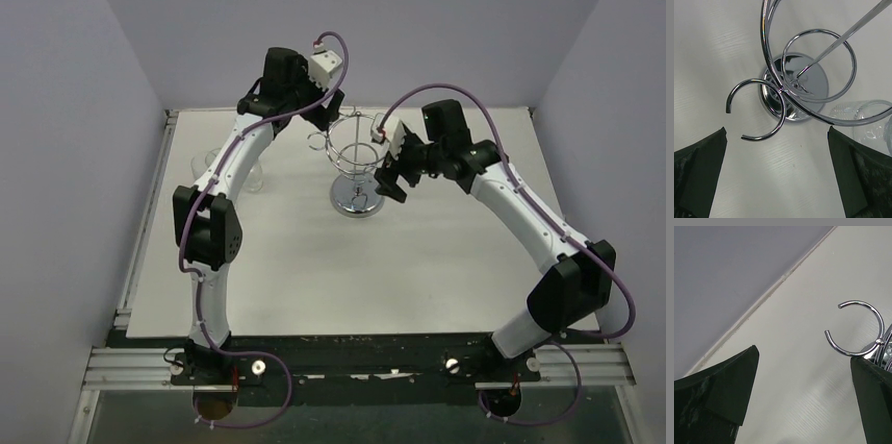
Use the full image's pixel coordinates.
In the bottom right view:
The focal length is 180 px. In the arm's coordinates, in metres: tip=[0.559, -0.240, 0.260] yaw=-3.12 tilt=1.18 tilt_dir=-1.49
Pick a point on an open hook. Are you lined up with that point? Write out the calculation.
Open hook: at (858, 330)
Going straight down, the gripper lands at: (823, 378)
Error right in the picture: about 0.078 m
Error up in the picture: about 0.099 m
Picture right, in the arm's axes = (cos(yaw), sin(yaw)) = (cos(-3.12), sin(-3.12)) = (-1.000, -0.022)
Picture up, in the arm's axes = (-sin(yaw), cos(yaw)) = (0.022, -1.000)
Move = error right * picture right + error up * picture up = 0.078 * (-1.000, -0.022) + 0.099 * (0.022, -1.000) = (-0.076, -0.101) m
New position = tip + move = (0.559, -0.240) + (-0.076, -0.101) = (0.483, -0.341) m
Length of the move = sqrt((-0.076)^2 + (-0.101)^2) = 0.126 m
Lined up (within 0.02 m)? 0.126 >= 0.02, so no
